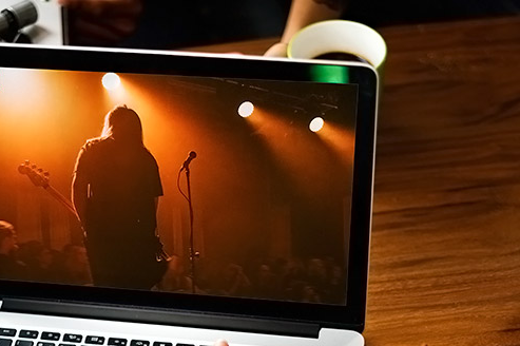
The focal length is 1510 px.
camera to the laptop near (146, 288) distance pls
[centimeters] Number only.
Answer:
127.6
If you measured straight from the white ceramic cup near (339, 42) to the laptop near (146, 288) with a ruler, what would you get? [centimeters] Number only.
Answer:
29.4
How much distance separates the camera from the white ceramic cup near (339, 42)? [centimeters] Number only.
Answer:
136.1
